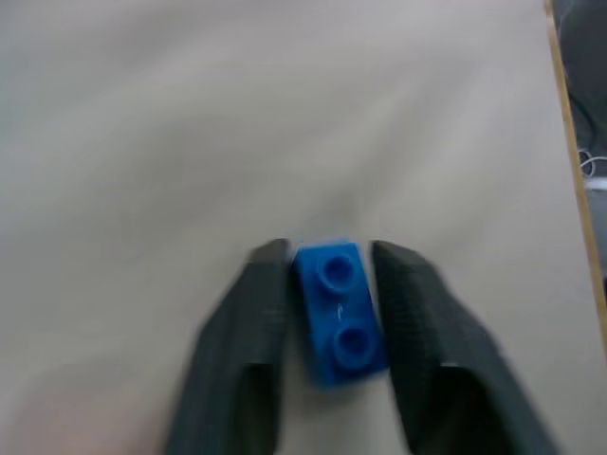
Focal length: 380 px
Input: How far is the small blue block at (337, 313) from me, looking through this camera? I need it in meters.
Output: 0.089
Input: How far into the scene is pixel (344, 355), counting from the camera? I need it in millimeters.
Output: 84
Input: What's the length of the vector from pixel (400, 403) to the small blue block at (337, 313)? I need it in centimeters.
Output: 2.4
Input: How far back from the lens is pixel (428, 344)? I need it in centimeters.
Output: 6.2
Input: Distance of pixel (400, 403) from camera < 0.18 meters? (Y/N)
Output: Y.
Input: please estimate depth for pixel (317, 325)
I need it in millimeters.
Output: 90
